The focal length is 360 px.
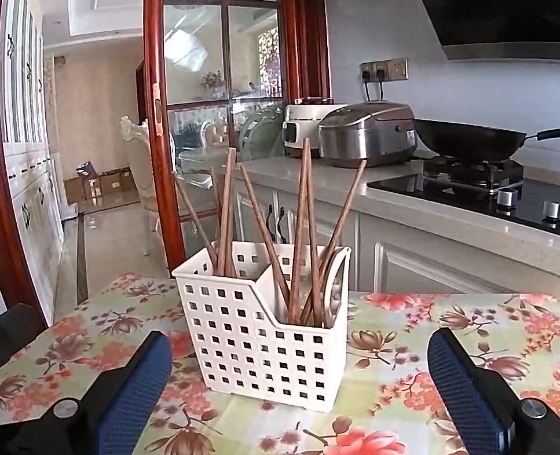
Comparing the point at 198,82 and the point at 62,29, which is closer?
the point at 198,82

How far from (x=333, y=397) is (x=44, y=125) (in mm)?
3736

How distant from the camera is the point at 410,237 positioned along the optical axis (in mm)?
702

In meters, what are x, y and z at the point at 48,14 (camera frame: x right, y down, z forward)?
(-2.504, -2.289, 2.717)

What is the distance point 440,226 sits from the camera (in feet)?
1.99

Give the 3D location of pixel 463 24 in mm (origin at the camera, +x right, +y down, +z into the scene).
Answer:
(538, -620, 845)

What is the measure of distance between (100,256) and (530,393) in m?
3.23

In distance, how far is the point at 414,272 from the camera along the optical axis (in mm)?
718

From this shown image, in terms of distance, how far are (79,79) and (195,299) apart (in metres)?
6.00

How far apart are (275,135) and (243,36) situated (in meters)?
0.53

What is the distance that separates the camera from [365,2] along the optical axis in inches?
51.97

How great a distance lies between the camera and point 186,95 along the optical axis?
147.5 centimetres

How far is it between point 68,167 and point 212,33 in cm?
476.0

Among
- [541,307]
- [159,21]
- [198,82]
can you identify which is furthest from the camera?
[198,82]

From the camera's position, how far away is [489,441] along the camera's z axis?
0.219ft

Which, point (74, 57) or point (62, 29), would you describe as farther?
point (74, 57)

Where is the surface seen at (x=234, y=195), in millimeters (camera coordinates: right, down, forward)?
(-186, -130, 1467)

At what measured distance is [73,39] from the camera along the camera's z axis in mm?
3797

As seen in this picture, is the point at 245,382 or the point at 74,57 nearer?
the point at 245,382

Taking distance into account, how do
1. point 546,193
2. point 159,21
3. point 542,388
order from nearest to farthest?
point 542,388, point 546,193, point 159,21

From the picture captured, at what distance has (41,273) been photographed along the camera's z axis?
180.9 centimetres

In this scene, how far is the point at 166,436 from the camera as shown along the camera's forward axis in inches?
11.74

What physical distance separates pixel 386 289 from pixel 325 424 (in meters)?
0.55
